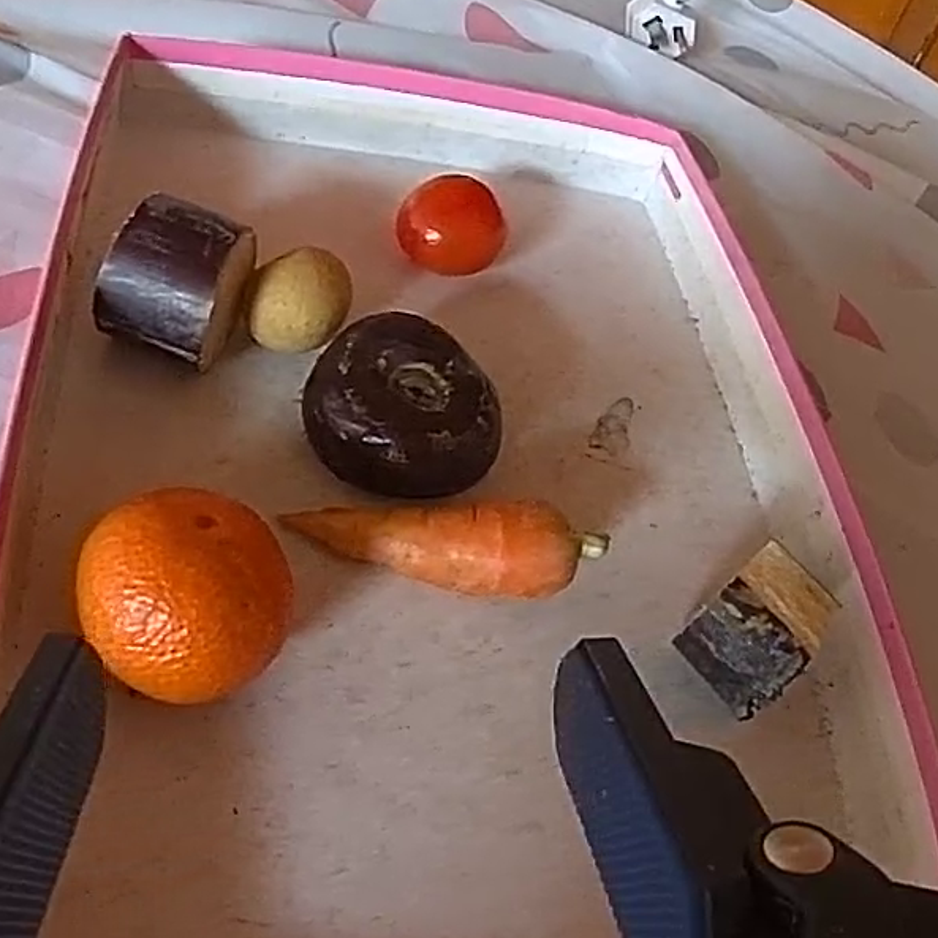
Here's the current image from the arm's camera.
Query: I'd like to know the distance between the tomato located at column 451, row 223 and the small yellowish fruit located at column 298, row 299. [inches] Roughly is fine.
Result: Roughly 2 in in a straight line.
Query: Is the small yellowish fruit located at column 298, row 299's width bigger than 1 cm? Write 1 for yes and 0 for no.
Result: 1
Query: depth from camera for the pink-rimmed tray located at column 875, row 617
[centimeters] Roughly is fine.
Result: Somewhere near 19 cm.
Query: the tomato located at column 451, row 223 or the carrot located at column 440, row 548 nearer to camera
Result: The nearer one is the carrot.
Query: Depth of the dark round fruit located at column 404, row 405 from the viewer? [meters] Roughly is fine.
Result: Close to 0.20 m.
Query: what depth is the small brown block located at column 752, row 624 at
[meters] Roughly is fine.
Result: Close to 0.18 m.
